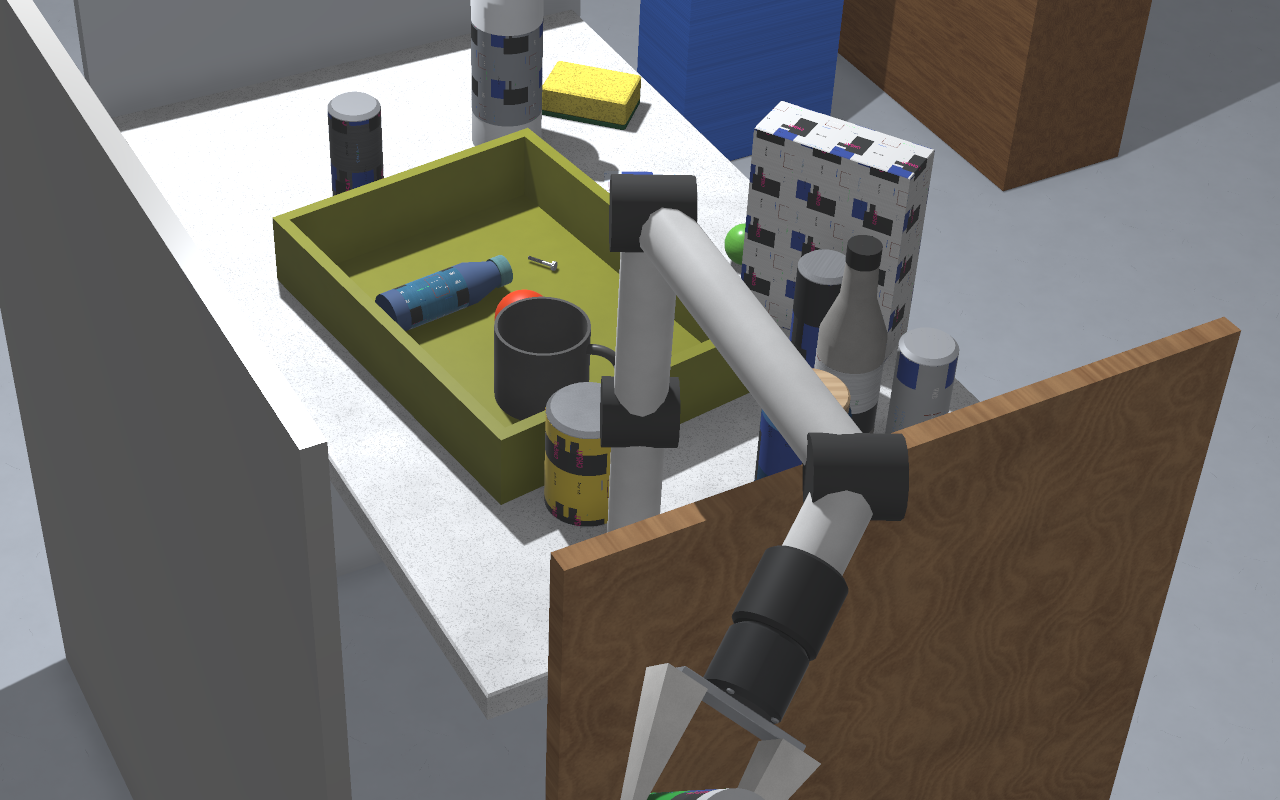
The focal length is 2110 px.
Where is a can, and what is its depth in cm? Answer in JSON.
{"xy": [355, 141], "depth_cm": 210.6}
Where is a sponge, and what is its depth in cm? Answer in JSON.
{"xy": [591, 95], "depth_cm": 232.6}
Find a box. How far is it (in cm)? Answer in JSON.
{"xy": [830, 204], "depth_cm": 196.1}
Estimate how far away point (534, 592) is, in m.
1.78
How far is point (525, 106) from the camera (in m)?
2.25
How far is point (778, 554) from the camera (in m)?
1.31
